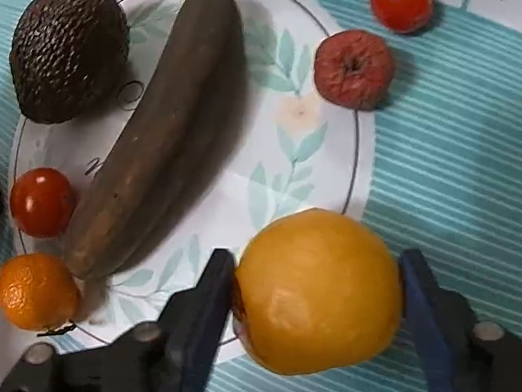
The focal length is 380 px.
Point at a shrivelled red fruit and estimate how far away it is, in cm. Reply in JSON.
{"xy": [354, 68], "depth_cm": 13.3}
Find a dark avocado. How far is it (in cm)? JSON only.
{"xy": [67, 48], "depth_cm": 12.9}
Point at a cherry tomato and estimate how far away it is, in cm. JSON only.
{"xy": [41, 194], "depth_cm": 13.7}
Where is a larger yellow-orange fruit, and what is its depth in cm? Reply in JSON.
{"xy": [319, 294], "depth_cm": 9.4}
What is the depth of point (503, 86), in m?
0.151
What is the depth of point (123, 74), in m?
0.176
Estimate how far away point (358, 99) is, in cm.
13.9
